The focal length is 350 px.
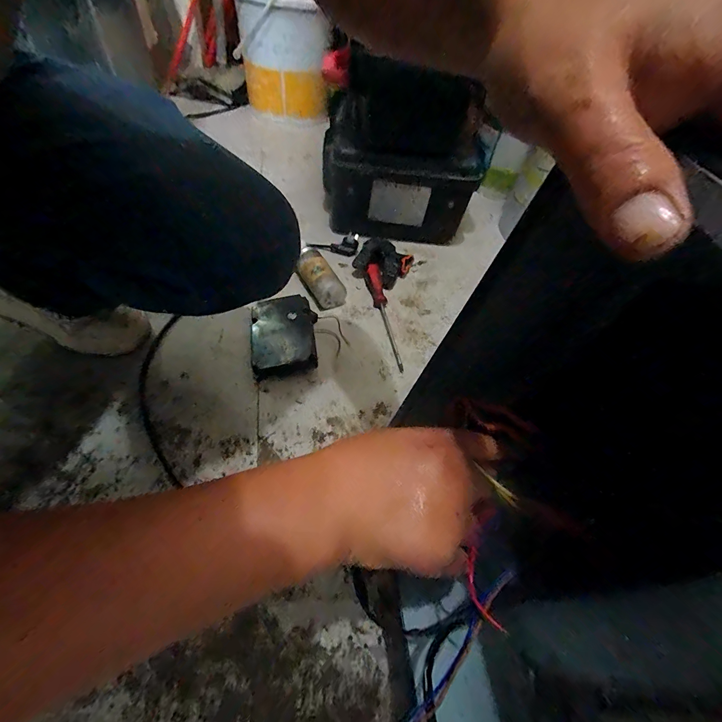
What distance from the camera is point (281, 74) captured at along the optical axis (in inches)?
40.15

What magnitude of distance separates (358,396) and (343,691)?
335 millimetres

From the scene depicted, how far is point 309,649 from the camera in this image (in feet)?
1.171

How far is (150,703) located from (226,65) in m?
1.774

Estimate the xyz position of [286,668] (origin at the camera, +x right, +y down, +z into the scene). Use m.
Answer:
(-0.073, 0.303, 0.348)

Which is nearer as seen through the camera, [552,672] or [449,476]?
[449,476]

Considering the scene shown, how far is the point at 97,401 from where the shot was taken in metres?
0.499

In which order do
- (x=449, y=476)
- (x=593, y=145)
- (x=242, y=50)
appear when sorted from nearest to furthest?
(x=593, y=145), (x=449, y=476), (x=242, y=50)

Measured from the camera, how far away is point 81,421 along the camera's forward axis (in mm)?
475

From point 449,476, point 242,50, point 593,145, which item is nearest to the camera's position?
point 593,145

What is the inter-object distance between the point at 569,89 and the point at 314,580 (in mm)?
442

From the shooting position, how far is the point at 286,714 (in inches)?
12.91

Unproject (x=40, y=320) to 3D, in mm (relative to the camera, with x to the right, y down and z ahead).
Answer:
(-460, -58, 508)

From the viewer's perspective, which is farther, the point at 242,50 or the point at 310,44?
the point at 242,50

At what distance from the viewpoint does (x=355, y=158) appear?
0.685m

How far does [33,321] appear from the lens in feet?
1.654

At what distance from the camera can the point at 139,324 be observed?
55.5 cm

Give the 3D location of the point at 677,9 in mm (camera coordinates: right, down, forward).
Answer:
(78, -86, 87)

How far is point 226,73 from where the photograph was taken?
1.342 metres

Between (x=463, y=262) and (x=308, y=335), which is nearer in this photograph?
(x=308, y=335)

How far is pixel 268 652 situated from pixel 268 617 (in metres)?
0.028

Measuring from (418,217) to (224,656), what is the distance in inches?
30.14

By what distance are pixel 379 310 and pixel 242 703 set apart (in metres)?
0.551
